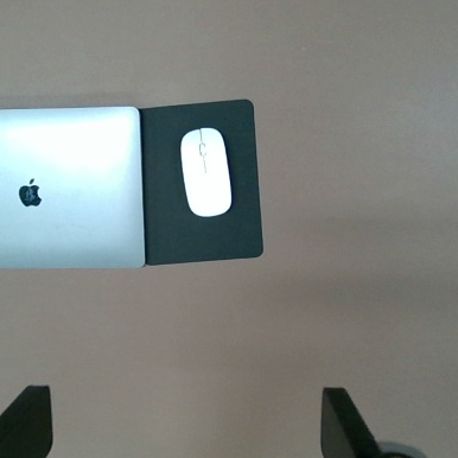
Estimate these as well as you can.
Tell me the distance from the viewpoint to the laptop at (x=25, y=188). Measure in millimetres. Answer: approx. 607 millimetres
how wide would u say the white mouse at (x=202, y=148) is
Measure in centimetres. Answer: approx. 6.0 centimetres
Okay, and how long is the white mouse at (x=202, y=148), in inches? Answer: approx. 4.5 inches
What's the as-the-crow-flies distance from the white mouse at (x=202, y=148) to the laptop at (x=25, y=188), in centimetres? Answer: approx. 24.0 centimetres
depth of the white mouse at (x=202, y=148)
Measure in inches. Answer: approx. 23.4 inches
